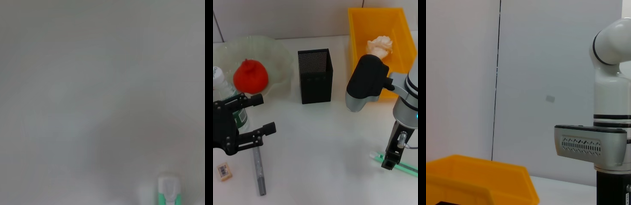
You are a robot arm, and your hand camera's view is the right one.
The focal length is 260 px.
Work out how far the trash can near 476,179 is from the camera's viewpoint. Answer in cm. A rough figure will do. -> 56 centimetres
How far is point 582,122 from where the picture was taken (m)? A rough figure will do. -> 0.83 metres
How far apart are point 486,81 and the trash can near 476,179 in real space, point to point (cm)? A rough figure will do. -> 37 centimetres
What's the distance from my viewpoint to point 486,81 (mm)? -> 840 millimetres
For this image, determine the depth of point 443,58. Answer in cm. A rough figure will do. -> 62 centimetres
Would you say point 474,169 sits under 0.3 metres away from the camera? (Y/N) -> N
